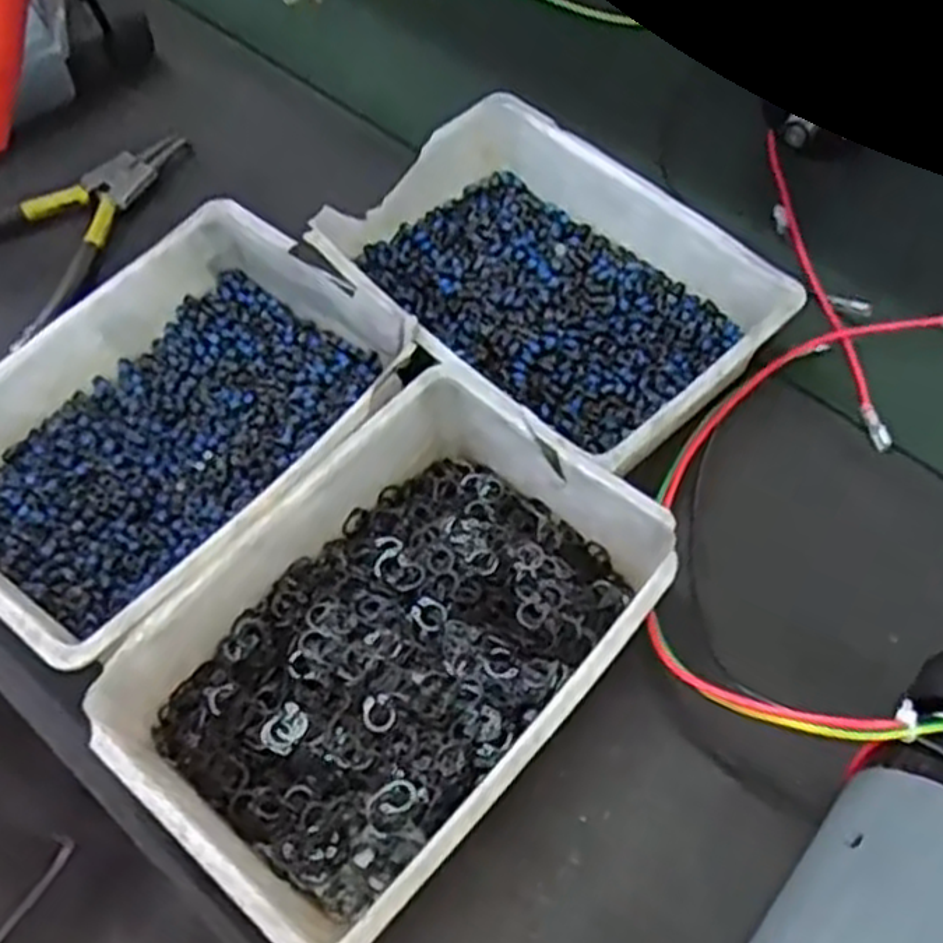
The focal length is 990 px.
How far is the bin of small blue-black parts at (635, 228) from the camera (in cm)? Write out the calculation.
Edges: (422, 145), (737, 377)
True size ≈ 18.8 cm
Apparent size = √((737 - 422)² + (377 - 145)²) = 391 px
Distance from the camera = focal length × true size / apparent size = 990 × 18.8 / 391 = 47.6 cm
